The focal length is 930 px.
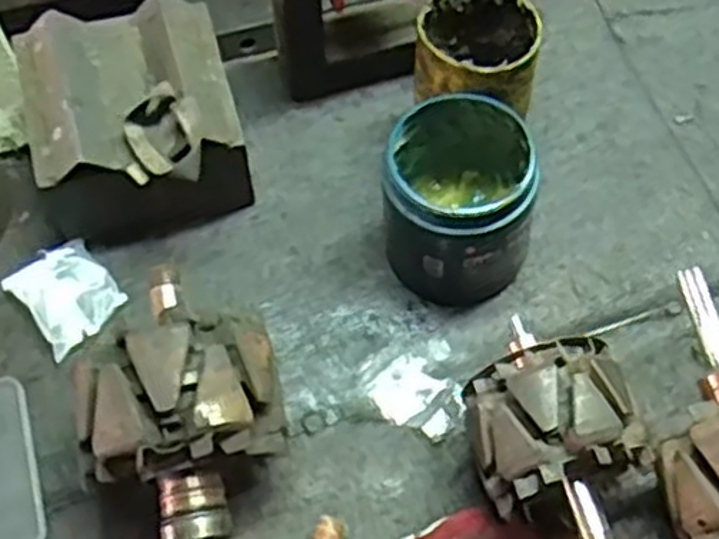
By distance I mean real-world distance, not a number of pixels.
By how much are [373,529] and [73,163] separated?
0.27m

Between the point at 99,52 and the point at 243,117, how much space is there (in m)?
0.12

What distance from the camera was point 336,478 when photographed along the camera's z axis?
0.54 m

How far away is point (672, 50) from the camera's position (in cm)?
70.5

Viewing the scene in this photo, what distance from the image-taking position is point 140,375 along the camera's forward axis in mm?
463

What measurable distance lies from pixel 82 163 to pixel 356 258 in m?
0.18

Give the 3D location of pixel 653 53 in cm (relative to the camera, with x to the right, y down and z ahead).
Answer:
(23.1, -17.0, 70.5)

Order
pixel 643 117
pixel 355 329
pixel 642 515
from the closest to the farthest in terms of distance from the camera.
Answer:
pixel 642 515 → pixel 355 329 → pixel 643 117

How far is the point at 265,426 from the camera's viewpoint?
48.9 cm

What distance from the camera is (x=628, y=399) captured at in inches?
18.75

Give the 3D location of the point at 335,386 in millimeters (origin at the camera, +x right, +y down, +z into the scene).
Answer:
(-14, 71, 568)

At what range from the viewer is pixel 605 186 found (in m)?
0.64

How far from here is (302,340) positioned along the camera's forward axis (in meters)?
0.58

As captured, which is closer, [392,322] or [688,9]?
[392,322]

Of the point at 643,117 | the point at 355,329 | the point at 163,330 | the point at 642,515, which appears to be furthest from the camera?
the point at 643,117

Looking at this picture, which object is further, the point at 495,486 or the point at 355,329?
the point at 355,329

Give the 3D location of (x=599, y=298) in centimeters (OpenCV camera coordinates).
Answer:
(15.6, 1.9, 59.0)

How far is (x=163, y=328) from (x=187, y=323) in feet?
0.04

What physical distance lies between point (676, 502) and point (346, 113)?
36.1 centimetres

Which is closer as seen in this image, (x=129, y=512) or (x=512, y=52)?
(x=129, y=512)

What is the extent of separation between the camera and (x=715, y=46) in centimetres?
70.6

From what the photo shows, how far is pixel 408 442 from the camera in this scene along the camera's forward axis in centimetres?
55.0

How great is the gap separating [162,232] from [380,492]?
0.752 feet
